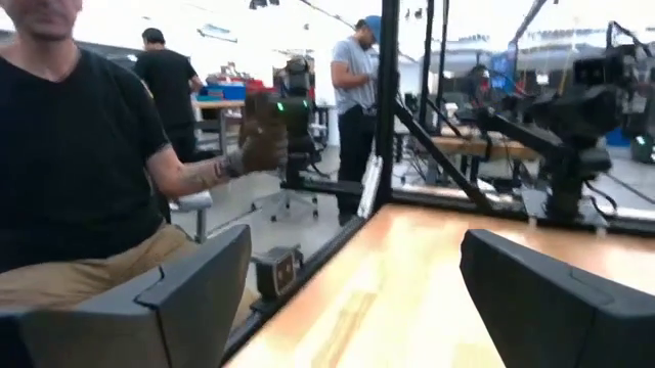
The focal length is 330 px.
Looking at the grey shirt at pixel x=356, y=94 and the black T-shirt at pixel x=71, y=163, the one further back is the grey shirt.
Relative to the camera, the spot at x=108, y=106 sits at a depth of 67.2 centimetres.
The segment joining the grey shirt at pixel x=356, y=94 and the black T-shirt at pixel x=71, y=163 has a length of 184.7 centimetres.
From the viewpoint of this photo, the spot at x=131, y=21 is 395.4 centimetres away.
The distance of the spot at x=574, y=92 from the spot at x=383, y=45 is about 36.3 centimetres.
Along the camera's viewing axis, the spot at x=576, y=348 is 6.3 centimetres out.
